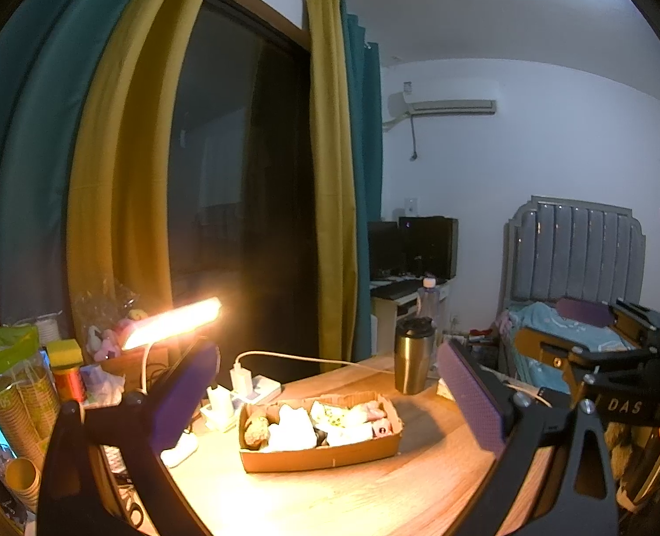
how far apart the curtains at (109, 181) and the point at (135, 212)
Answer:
The Euclidean distance from the curtains at (109, 181) to the point at (135, 212) measures 4.2in.
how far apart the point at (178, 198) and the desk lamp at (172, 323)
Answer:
The Euclidean distance from the point at (178, 198) to the desk lamp at (172, 323) measures 26.1in.
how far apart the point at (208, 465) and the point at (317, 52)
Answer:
The Euclidean distance from the point at (208, 465) to the point at (317, 52) measures 58.8in.
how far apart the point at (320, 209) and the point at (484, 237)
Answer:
The Euclidean distance from the point at (320, 209) to the point at (484, 237) measures 60.4in.
